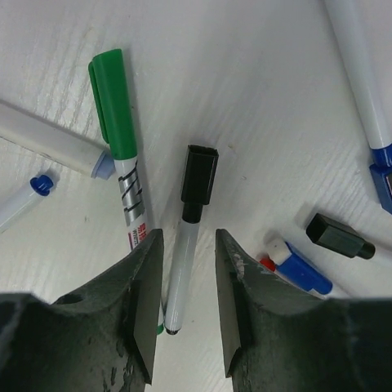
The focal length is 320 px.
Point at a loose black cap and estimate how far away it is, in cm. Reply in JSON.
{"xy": [338, 235], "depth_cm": 14.7}
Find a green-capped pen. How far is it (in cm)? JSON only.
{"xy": [122, 151], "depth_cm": 12.9}
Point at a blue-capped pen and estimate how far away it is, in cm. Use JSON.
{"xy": [366, 94], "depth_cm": 12.8}
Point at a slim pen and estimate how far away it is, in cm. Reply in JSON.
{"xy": [185, 245], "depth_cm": 15.1}
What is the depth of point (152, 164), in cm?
14.2
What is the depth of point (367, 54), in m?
0.123
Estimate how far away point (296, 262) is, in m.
0.152
